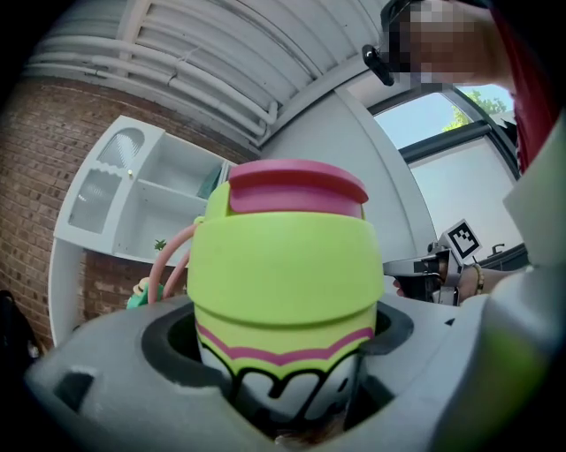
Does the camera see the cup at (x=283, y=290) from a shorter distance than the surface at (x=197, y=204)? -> Yes
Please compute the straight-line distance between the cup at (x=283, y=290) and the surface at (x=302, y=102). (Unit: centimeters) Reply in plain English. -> 163.1 cm
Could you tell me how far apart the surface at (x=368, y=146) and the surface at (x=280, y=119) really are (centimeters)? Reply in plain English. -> Best guess: 105.9 cm.
